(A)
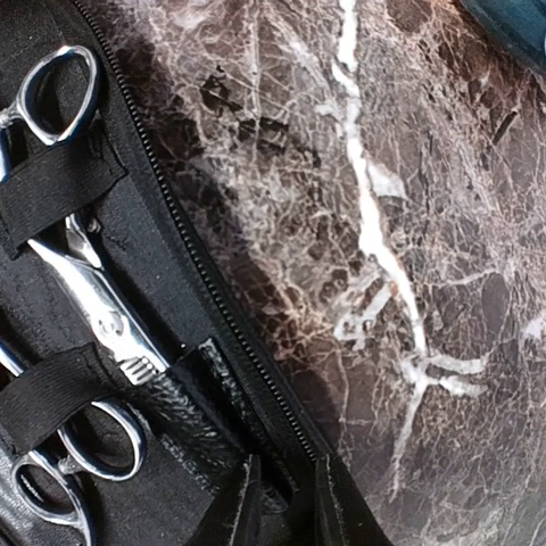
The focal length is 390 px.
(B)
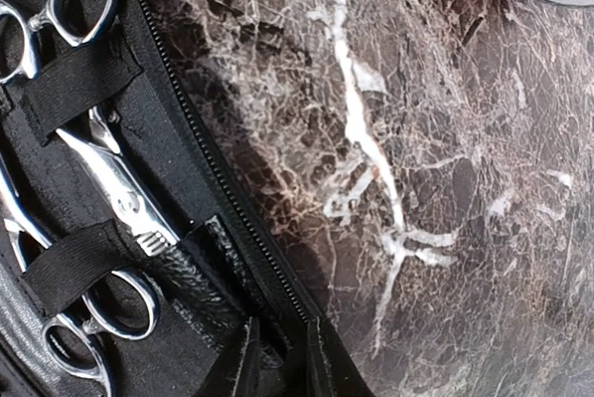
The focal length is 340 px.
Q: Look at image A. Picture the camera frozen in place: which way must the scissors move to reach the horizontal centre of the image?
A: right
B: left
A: A
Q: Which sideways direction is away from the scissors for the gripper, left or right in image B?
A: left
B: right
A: B
